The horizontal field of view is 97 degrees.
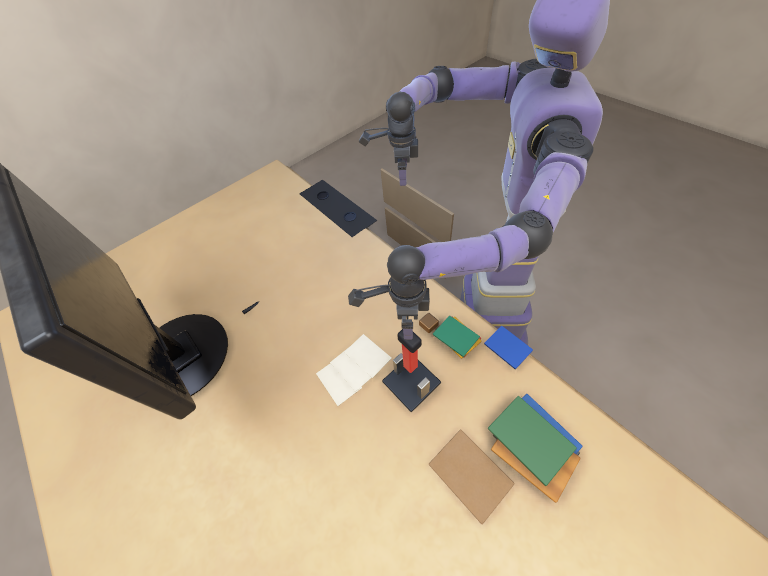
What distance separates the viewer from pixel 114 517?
35.66 inches

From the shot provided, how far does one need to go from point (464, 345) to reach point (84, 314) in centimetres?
92.7

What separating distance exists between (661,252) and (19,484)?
367.2cm

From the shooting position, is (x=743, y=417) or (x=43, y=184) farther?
(x=43, y=184)

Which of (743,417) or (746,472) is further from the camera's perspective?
(743,417)

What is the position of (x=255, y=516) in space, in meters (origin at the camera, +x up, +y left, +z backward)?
(-0.589, 0.331, -0.881)

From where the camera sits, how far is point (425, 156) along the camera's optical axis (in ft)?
9.281

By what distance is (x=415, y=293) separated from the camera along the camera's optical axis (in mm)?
586

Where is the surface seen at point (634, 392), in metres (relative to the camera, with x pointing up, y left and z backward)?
(-0.505, -1.210, -1.650)

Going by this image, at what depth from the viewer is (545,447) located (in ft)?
2.866

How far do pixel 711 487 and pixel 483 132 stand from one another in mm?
2705

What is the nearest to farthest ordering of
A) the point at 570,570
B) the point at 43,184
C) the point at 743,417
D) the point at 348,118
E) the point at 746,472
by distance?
the point at 570,570 → the point at 746,472 → the point at 743,417 → the point at 43,184 → the point at 348,118

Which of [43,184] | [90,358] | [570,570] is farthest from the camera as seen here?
[43,184]

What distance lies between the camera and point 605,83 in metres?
3.067

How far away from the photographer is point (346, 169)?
9.242 ft

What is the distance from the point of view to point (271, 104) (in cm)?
248.9

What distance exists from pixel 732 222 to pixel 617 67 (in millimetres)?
1668

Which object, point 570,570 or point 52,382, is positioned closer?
point 570,570

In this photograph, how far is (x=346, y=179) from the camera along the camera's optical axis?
9.001 feet

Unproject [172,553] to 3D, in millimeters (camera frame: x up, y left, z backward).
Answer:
(-661, 527, -851)

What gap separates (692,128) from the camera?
275.1 cm

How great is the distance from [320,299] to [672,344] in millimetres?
1818

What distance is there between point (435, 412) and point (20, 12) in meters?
2.417
